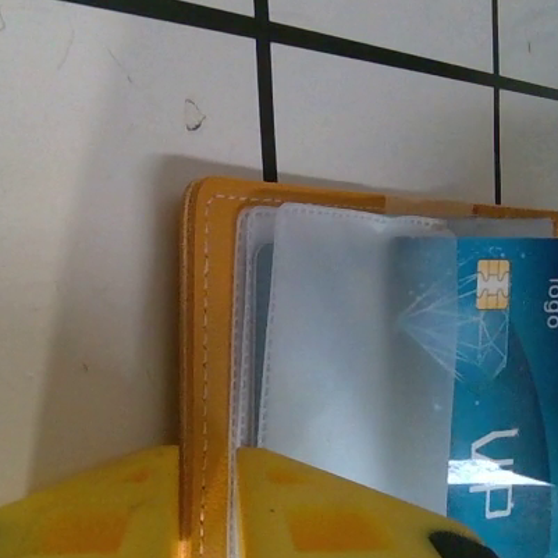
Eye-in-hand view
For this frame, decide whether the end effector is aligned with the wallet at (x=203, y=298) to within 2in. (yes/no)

Yes.

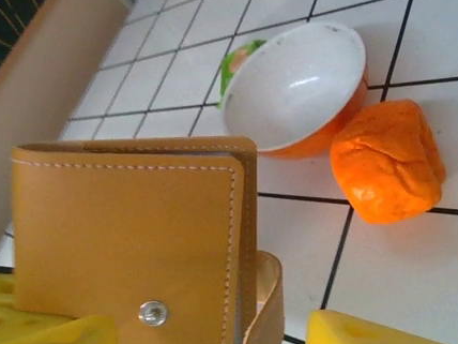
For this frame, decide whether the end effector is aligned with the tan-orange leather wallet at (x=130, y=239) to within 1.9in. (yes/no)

Yes.

